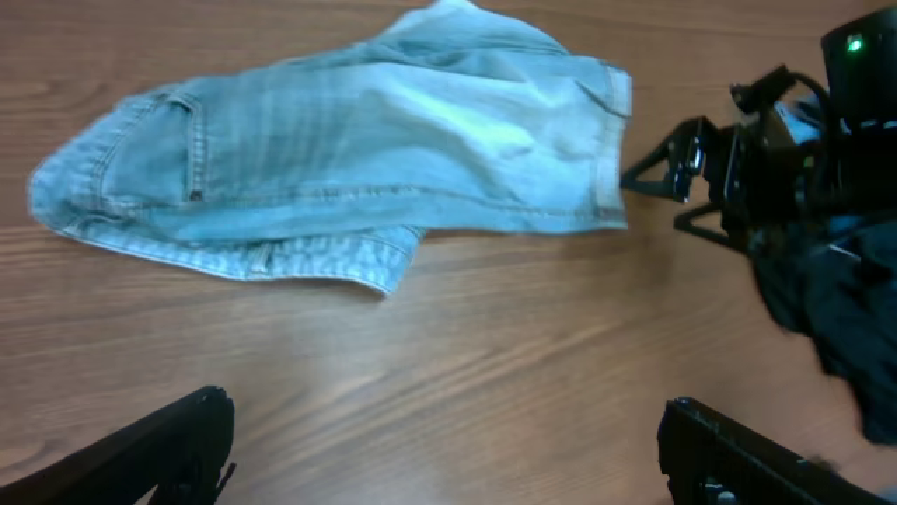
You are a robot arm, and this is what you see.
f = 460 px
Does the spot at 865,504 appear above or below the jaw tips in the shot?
below
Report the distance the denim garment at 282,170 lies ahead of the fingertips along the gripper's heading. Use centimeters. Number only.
27.5
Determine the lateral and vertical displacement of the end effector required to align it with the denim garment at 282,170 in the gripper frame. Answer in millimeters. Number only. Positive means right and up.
[-130, -25]
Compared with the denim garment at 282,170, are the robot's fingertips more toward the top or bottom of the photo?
bottom
